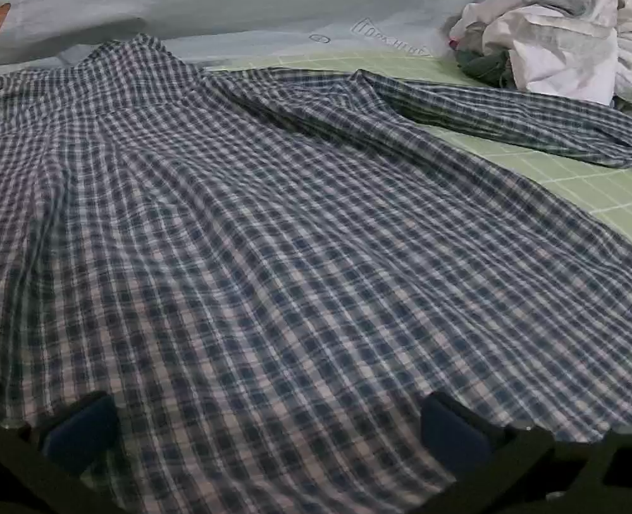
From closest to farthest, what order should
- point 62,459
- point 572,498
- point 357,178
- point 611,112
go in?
point 572,498 → point 62,459 → point 357,178 → point 611,112

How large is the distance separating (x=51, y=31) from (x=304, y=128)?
0.36 metres

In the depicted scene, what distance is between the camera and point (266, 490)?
0.404ft

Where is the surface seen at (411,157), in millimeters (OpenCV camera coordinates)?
(63, -65, 303)

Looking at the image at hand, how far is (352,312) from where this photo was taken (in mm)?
185

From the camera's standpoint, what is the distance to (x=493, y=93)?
39.4 cm

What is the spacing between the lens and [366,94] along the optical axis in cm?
36.6

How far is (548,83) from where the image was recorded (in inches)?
18.15

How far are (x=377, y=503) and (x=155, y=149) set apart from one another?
263mm

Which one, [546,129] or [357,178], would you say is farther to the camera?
[546,129]

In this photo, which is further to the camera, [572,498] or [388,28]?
[388,28]

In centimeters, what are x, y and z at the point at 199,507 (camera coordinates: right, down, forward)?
(-3.1, 7.0, 11.5)

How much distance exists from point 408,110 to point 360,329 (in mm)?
272

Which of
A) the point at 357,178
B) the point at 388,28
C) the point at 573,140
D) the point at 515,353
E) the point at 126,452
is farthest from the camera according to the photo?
the point at 388,28

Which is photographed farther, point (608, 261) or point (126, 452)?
point (608, 261)

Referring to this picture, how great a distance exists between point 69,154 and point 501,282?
273mm

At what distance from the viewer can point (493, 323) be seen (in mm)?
189

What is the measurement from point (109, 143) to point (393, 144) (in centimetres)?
20.0

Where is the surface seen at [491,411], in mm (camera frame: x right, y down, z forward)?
(62, 52, 150)

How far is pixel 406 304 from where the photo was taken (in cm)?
19.1

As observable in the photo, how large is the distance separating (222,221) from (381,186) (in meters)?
0.10

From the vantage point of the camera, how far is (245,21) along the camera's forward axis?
0.56 metres

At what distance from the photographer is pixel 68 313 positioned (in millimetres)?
173
